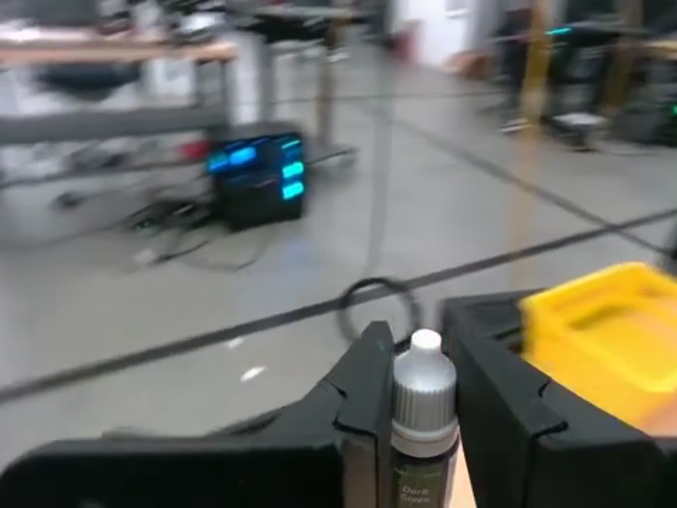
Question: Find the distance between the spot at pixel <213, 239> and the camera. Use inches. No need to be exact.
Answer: Around 89 in

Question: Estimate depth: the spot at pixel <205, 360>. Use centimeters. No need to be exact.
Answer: Around 155 cm

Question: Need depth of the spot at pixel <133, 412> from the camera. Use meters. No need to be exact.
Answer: Around 1.37 m

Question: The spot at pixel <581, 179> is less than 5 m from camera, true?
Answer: Yes

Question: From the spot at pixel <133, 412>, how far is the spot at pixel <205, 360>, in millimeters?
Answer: Around 263 mm

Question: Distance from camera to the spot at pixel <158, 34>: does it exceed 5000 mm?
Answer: No

